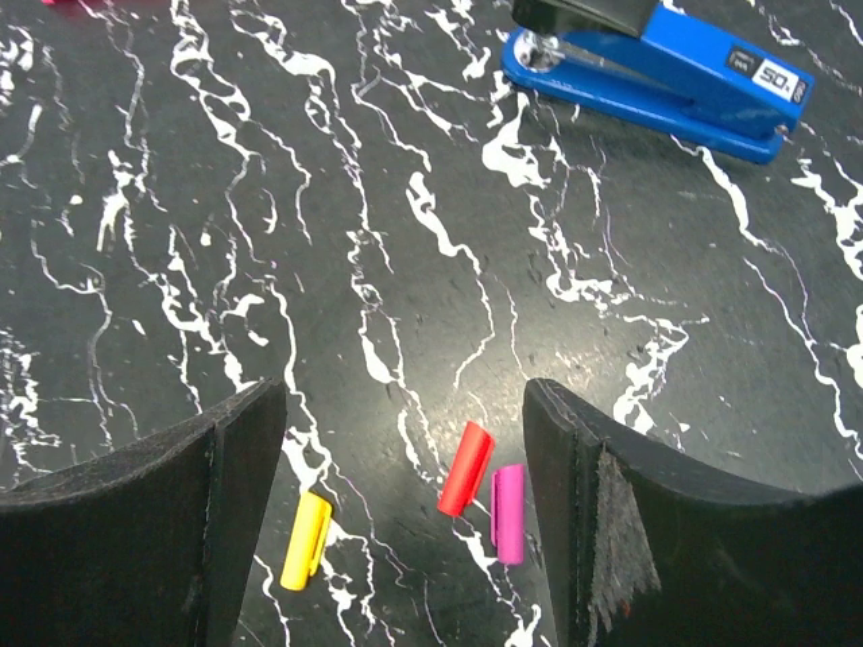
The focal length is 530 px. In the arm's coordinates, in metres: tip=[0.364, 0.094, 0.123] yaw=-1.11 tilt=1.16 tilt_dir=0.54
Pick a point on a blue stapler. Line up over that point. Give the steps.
Blue stapler: pixel (660, 61)
Spot straight below the gripper: (448, 424)
Error right in the image ≈ 0.106 m
Error up in the image ≈ 0.160 m
Image right, in the arm's axes = (cos(yaw), sin(yaw)) = (cos(-1.11), sin(-1.11)) = (0.445, -0.896)
Image up, in the arm's axes = (-sin(yaw), cos(yaw)) = (0.896, 0.445)
Move = error right × image right + error up × image up = 0.106 × (0.445, -0.896) + 0.160 × (0.896, 0.445) = (0.191, -0.024) m
Goal = tip + move = (0.364, 0.094) + (0.191, -0.024) = (0.555, 0.070) m
Length of the move = √(0.191² + (-0.024)²) = 0.193 m
Already lined up (within 0.02 m)? 0.193 ≥ 0.02, so no
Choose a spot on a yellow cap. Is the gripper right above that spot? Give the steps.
Yellow cap: pixel (305, 539)
Spot straight below the gripper: (448, 424)
Error right in the image ≈ -0.065 m
Error up in the image ≈ -0.052 m
Image right, in the arm's axes = (cos(yaw), sin(yaw)) = (cos(-1.11), sin(-1.11)) = (0.445, -0.896)
Image up, in the arm's axes = (-sin(yaw), cos(yaw)) = (0.896, 0.445)
Move = error right × image right + error up × image up = -0.065 × (0.445, -0.896) + (-0.052) × (0.896, 0.445) = (-0.076, 0.035) m
Goal = tip + move = (0.364, 0.094) + (-0.076, 0.035) = (0.288, 0.129) m
Length of the move = √((-0.076)² + 0.035²) = 0.084 m
Lined up (within 0.02 m)? 0.084 ≥ 0.02, so no
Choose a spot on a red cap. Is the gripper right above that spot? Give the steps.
Red cap: pixel (467, 469)
Spot straight below the gripper: (448, 424)
Error right in the image ≈ 0.009 m
Error up in the image ≈ -0.021 m
Image right, in the arm's axes = (cos(yaw), sin(yaw)) = (cos(-1.11), sin(-1.11)) = (0.445, -0.896)
Image up, in the arm's axes = (-sin(yaw), cos(yaw)) = (0.896, 0.445)
Move = error right × image right + error up × image up = 0.009 × (0.445, -0.896) + (-0.021) × (0.896, 0.445) = (-0.015, -0.017) m
Goal = tip + move = (0.364, 0.094) + (-0.015, -0.017) = (0.349, 0.077) m
Length of the move = √((-0.015)² + (-0.017)²) = 0.023 m
Lined up (within 0.02 m)? 0.023 ≥ 0.02, so no
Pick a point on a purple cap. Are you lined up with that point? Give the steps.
Purple cap: pixel (506, 512)
Spot straight below the gripper: (448, 424)
Error right in the image ≈ 0.026 m
Error up in the image ≈ -0.040 m
Image right, in the arm's axes = (cos(yaw), sin(yaw)) = (cos(-1.11), sin(-1.11)) = (0.445, -0.896)
Image up, in the arm's axes = (-sin(yaw), cos(yaw)) = (0.896, 0.445)
Move = error right × image right + error up × image up = 0.026 × (0.445, -0.896) + (-0.040) × (0.896, 0.445) = (-0.024, -0.041) m
Goal = tip + move = (0.364, 0.094) + (-0.024, -0.041) = (0.340, 0.053) m
Length of the move = √((-0.024)² + (-0.041)²) = 0.048 m
Lined up (within 0.02 m)? 0.048 ≥ 0.02, so no
